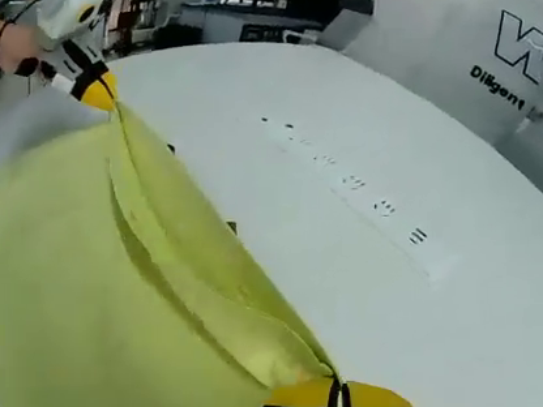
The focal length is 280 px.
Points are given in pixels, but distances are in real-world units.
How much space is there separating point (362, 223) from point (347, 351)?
0.385ft

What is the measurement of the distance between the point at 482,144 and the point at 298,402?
29.02 inches

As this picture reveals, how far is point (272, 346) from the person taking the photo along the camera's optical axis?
12.4 cm

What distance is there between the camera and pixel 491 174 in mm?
410

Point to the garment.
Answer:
[84, 307]

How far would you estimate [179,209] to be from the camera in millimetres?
199

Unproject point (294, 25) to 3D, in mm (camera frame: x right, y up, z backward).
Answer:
(92, 1514, -1976)

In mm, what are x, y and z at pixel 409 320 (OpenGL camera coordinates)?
(95, -81, -163)

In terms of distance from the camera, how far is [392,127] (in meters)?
0.420

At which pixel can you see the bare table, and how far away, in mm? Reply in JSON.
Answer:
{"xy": [475, 320], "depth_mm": 167}

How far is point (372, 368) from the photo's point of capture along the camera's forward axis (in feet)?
0.445

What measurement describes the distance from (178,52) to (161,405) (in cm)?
68.0

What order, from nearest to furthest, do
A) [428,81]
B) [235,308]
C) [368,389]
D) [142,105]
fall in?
1. [368,389]
2. [235,308]
3. [142,105]
4. [428,81]

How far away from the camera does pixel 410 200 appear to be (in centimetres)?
27.1

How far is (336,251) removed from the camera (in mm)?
202

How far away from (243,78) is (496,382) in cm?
53.6

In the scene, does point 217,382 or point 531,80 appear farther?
point 531,80

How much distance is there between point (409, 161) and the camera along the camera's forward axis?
13.37 inches

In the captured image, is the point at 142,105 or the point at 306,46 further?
the point at 306,46
